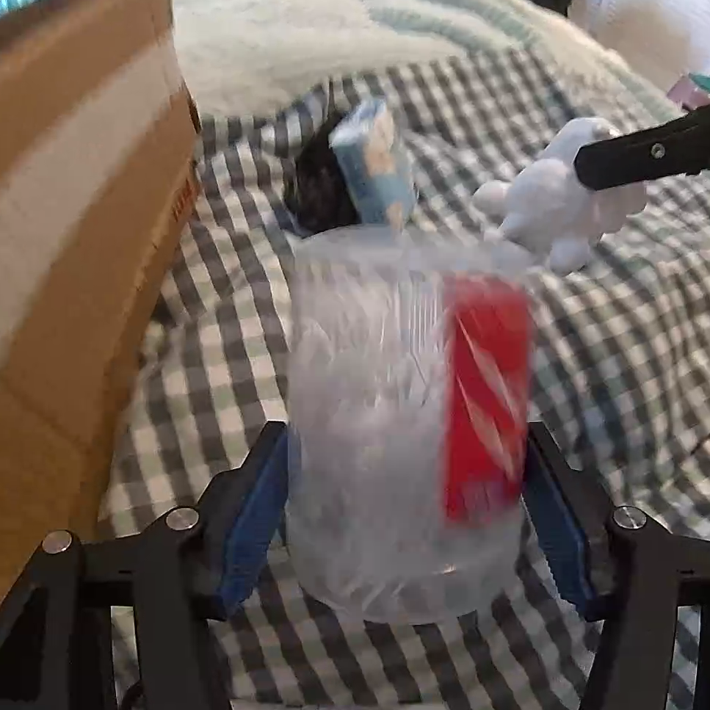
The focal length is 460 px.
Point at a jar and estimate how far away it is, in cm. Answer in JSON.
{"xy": [407, 429], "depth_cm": 9.5}
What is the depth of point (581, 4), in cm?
207.4
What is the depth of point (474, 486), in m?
0.096
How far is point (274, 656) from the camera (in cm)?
13.9
